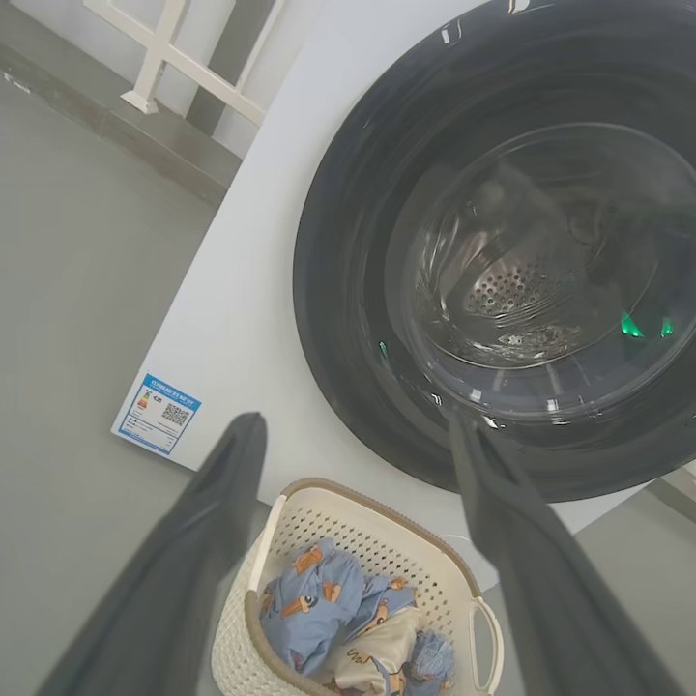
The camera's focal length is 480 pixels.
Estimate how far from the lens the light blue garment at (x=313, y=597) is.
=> around 0.517 metres
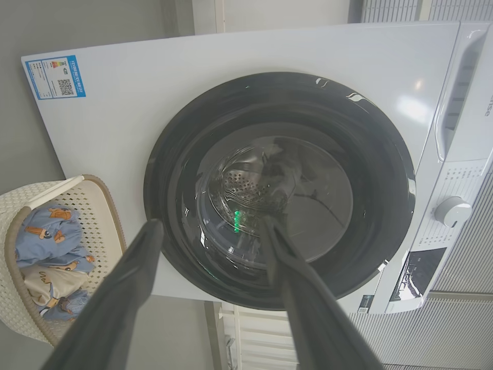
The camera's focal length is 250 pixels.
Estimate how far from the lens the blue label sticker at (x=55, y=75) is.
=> around 0.439 metres
